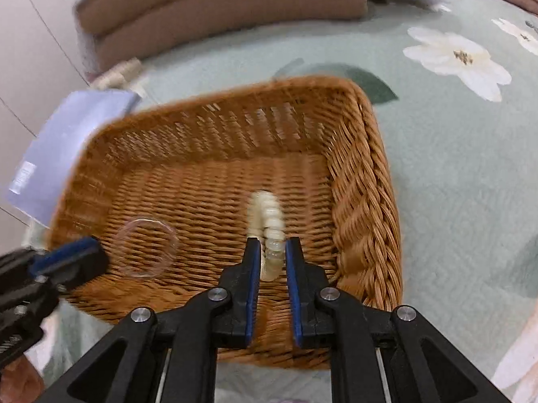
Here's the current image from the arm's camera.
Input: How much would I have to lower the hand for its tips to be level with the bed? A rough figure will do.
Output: 6 cm
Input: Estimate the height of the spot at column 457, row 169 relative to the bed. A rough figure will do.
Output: 0 cm
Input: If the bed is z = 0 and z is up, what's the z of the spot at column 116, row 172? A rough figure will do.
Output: 2 cm
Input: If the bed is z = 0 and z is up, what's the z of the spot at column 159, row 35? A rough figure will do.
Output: 5 cm
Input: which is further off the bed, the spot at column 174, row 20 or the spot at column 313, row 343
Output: the spot at column 313, row 343
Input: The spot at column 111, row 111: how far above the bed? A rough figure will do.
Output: 2 cm
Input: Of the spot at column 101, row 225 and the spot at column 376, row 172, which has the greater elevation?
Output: the spot at column 376, row 172
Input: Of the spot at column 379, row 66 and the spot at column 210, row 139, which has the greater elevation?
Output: the spot at column 210, row 139
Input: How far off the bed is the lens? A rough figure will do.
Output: 18 cm
